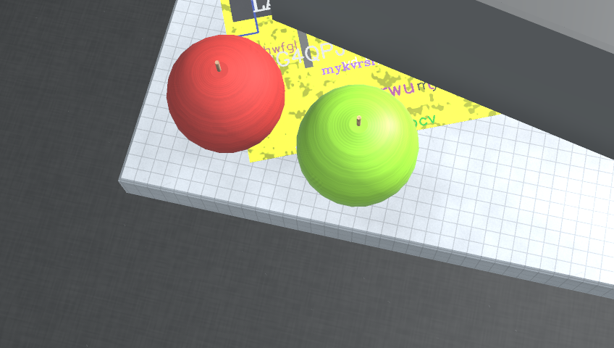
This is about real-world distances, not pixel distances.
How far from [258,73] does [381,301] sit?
2.920 feet

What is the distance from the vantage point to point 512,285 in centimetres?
136.0

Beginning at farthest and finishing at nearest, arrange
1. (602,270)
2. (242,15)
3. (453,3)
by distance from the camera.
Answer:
1. (242,15)
2. (602,270)
3. (453,3)

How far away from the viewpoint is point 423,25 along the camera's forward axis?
517mm

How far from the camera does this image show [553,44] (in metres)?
0.473

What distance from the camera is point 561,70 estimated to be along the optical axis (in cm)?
49.3

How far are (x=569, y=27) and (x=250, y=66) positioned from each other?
229mm

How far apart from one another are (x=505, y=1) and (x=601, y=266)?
194 millimetres

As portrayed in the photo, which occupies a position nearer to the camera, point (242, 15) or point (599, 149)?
point (599, 149)

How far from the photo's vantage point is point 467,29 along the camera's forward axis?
49.9 centimetres

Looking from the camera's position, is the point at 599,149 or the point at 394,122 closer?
the point at 394,122

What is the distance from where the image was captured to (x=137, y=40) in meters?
1.524

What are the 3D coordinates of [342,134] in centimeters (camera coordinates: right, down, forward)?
(2.1, -2.3, 50.0)

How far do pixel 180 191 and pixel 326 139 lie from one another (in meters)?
0.118

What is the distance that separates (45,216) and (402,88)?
98.4 centimetres

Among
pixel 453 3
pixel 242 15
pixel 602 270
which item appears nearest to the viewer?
pixel 453 3

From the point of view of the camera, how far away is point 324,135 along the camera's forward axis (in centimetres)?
50.4

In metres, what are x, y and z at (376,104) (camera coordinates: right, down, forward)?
(0.041, -0.041, 0.508)

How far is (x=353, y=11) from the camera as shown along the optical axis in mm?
541

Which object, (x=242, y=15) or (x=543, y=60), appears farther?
(x=242, y=15)

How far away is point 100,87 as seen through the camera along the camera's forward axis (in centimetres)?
149.7

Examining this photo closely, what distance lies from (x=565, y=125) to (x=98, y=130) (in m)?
1.060

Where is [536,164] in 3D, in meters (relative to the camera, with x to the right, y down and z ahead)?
(0.151, -0.006, 0.563)
